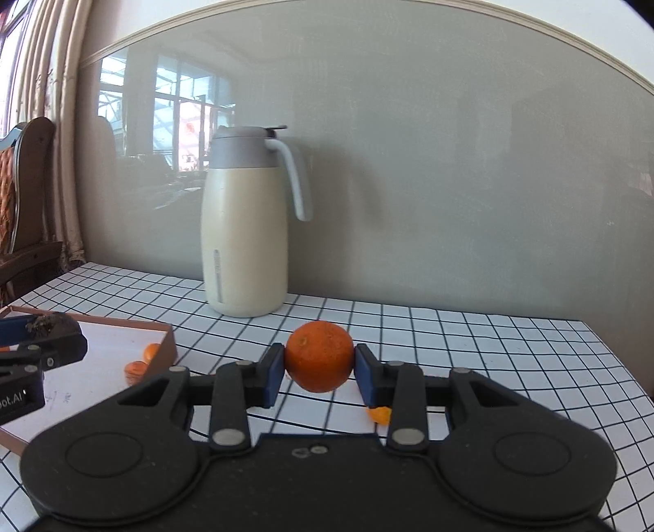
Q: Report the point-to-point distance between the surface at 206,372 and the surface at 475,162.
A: 505mm
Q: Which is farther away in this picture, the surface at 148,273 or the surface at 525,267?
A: the surface at 148,273
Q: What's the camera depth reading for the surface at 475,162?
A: 435mm
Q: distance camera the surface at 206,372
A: 329mm
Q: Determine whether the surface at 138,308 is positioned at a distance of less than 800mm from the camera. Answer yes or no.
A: yes
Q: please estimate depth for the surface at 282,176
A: 431mm
